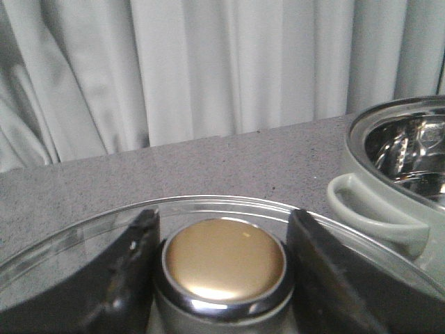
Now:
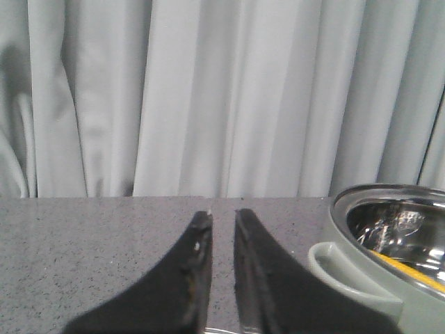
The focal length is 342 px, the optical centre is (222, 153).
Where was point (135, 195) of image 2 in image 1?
[152, 146]
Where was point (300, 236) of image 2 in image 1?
[320, 161]
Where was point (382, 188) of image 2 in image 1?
[399, 105]
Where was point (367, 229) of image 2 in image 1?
[387, 147]
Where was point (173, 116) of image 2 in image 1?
[173, 59]
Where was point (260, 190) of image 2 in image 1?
[275, 120]
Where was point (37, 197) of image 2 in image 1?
[60, 162]
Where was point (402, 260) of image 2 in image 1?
[427, 172]
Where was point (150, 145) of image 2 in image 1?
[156, 93]
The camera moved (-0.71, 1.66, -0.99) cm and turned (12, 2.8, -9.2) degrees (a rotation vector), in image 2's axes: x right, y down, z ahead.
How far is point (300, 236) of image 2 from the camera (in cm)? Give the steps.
In image 1: (320, 161)
Lens distortion: small
Corrected for the turn = (320, 161) rotated by (-12, -2.8, 9.2) degrees = (297, 248)
Disparity in y = 248 − 236 = 12 px
Pixels from centre = 248 − 153 = 95 px
Depth = (focal length × move down − pixels from centre × move ahead) / disparity = (342 × 1.66 − 95 × (-0.99)) / 12 = (567.72 − (-94.05)) / 12 = 661.77 / 12 = 55.1 cm
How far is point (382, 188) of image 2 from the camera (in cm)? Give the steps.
In image 1: (399, 105)
Lens distortion: small
Corrected for the turn = (399, 105) rotated by (-12, -2.8, 9.2) degrees = (378, 204)
Disparity in y = 204 − 188 = 16 px
Pixels from centre = 204 − 153 = 51 px
Depth = (focal length × move down − pixels from centre × move ahead) / disparity = (342 × 1.66 − 51 × (-0.99)) / 16 = (567.72 − (-50.49)) / 16 = 618.21 / 16 = 38.6 cm
